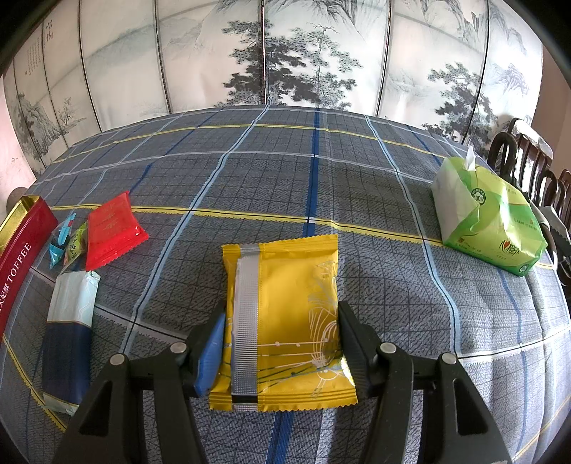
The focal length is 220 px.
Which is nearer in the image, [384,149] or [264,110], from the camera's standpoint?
[384,149]

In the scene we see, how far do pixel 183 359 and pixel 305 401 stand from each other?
2.13 inches

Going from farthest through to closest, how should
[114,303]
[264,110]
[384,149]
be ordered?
[264,110] > [384,149] > [114,303]

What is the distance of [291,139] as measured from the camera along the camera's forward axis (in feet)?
0.91

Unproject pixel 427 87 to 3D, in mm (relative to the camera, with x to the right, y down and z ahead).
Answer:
(637, -695, 598)

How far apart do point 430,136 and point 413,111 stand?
22.80 inches

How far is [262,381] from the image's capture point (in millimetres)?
82

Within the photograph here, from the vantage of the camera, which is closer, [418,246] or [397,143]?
[418,246]

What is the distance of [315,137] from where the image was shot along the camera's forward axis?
11.24 inches

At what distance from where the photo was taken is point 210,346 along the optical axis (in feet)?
0.26

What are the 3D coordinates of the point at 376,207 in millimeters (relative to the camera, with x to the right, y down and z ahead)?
(88, -37, 187)

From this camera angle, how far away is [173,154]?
26.2cm

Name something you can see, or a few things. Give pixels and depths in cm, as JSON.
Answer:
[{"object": "plaid table", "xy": [285, 171], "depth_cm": 22.0}]

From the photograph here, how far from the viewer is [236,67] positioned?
25.66 inches

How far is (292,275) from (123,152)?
395 mm

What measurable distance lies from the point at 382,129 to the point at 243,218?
0.34 metres

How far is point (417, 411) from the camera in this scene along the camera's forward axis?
0.07m

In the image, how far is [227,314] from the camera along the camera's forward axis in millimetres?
102
